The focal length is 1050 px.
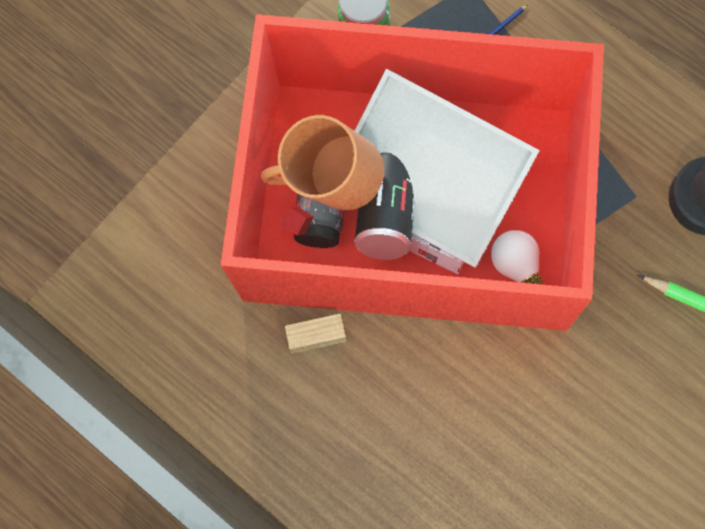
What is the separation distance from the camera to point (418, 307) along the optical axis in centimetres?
124.2

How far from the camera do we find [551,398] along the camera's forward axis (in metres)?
1.26

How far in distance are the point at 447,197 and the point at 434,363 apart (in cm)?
20.3

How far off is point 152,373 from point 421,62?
0.50 m

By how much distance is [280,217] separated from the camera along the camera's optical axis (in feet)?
4.37

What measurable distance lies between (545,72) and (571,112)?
0.10 m

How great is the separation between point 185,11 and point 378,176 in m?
1.24

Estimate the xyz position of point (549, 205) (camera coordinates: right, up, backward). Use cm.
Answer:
(24.8, 7.4, -132.2)

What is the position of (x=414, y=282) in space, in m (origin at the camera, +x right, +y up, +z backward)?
(0.067, -0.019, -1.131)

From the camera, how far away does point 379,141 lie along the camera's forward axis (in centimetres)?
125.2

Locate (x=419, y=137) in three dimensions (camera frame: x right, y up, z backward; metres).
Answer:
(0.079, 0.149, -1.241)

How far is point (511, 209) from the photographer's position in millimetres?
1323

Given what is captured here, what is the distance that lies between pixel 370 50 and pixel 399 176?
0.15 meters

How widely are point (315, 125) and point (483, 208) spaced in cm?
22.2

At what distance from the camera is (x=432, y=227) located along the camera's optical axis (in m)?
1.25

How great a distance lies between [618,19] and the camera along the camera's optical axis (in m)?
2.25

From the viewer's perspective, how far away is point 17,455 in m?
2.06

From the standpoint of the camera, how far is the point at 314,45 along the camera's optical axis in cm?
125.7
